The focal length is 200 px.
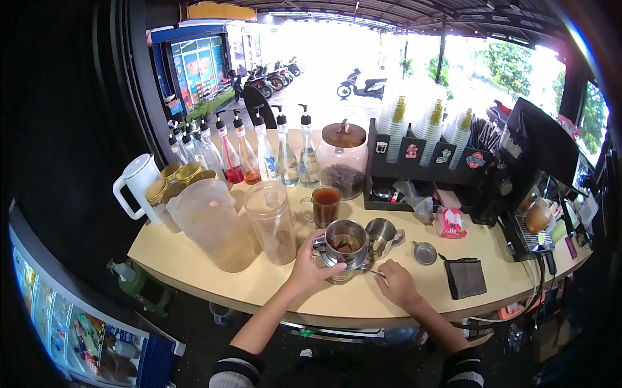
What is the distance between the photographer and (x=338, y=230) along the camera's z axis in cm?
40.0

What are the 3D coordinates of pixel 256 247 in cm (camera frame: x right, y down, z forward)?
(-15.9, 12.8, 51.8)

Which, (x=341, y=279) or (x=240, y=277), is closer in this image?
(x=341, y=279)

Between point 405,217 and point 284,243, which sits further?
point 405,217

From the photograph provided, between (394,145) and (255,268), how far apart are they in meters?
0.497

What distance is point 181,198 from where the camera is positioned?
35.7 cm

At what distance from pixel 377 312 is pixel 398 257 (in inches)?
6.26

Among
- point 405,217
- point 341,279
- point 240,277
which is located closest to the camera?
point 341,279

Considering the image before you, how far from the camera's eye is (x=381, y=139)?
472mm

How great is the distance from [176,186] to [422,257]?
2.342 feet

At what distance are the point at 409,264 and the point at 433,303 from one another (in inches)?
5.15

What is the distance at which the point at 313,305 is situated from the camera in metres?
0.407

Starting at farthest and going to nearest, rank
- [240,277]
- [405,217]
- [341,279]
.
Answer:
[405,217]
[240,277]
[341,279]

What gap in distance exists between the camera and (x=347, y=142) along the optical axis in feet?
1.605

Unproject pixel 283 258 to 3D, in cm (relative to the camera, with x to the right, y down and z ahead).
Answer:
(-7.9, 14.6, 47.7)

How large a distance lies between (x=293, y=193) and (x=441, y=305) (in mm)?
571

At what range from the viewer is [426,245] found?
0.494 metres

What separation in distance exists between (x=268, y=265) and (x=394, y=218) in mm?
393

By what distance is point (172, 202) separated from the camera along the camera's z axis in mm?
351

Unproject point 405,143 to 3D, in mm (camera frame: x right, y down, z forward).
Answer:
(236, -148, 466)

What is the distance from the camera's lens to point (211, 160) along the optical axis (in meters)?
0.580

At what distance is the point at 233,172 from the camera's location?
0.711 meters
